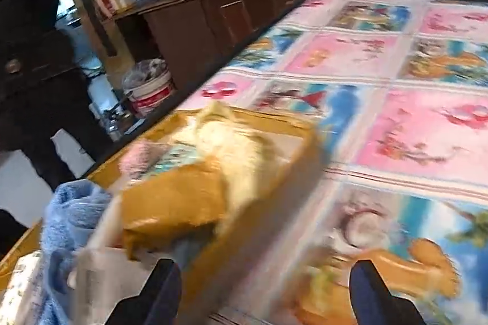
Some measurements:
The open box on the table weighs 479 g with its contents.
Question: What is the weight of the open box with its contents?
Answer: 479 g

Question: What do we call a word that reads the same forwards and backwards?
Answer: It is called a palindrome.

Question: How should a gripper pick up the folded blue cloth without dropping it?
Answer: Pinch a thick fold firmly

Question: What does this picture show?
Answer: An open box holding cloths and other soft items sits on a table with a colourful printed cover, with black gripper fingers at the bottom edge.

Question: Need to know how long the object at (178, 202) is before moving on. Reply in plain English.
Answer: Roughly 0.071 m at its longest.

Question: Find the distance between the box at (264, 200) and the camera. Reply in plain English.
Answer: 0.217 m from the camera.

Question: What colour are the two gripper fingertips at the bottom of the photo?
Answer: The gripper fingertips are black.

